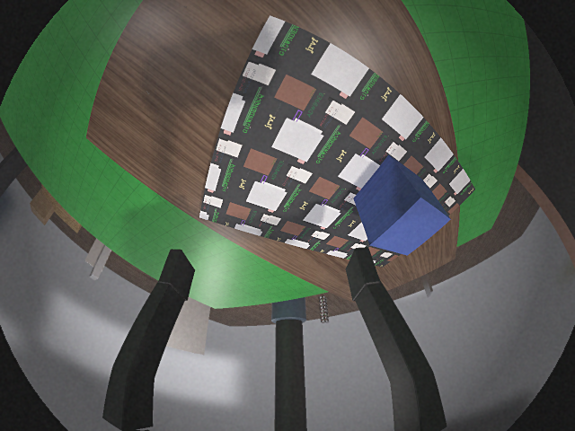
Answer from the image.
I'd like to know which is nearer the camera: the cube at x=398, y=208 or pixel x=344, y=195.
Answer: The cube at x=398, y=208.
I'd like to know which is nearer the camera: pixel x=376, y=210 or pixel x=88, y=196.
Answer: Pixel x=376, y=210.
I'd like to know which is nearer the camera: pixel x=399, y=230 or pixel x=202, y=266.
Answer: Pixel x=399, y=230.
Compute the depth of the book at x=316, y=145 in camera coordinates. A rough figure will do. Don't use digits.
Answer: One hundred fifteen millimetres.
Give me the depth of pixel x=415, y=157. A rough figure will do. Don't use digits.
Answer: One hundred seventeen millimetres.
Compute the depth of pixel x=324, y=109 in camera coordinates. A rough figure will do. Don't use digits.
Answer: Ninety-seven millimetres.
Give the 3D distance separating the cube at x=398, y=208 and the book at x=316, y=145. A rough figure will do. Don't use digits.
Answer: Sixty-four millimetres.
